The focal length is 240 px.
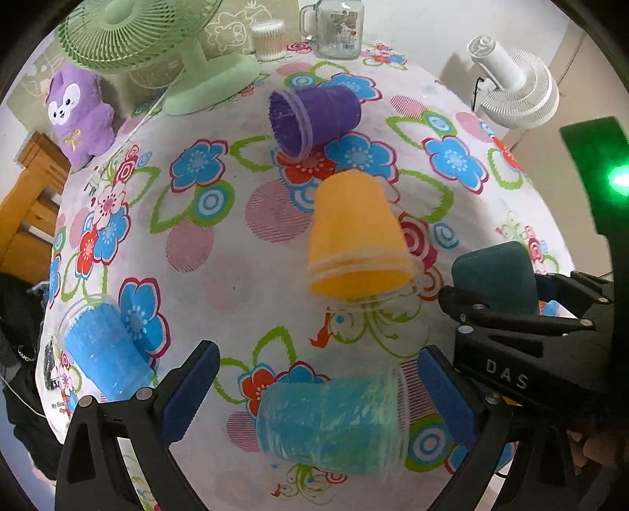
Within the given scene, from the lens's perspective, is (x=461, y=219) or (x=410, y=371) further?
(x=461, y=219)

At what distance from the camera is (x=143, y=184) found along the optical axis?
0.226 meters

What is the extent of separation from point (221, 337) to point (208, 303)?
30mm

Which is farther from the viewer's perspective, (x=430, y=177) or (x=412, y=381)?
(x=430, y=177)

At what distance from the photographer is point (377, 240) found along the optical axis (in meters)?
0.126

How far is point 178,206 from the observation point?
21.2 centimetres

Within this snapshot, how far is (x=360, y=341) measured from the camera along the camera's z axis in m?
0.173

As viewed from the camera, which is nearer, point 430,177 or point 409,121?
point 430,177

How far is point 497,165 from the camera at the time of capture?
0.710 feet

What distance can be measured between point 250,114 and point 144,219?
17.8 cm

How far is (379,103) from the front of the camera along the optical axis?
243 millimetres

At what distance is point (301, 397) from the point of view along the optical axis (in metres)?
0.123

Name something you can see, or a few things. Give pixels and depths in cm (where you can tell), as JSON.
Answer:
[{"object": "tabletop", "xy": [251, 283], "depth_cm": 18.8}, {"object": "green fan", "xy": [212, 83], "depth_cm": 25.0}, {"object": "jar", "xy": [339, 28]}]

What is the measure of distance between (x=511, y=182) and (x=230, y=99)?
1.275 feet

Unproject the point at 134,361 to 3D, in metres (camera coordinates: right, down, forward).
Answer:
(-0.147, 0.070, 0.144)

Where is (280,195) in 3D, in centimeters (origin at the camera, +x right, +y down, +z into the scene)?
(-3.3, -7.1, 20.8)

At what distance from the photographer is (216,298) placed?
18.6 centimetres

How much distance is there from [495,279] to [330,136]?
0.595 feet
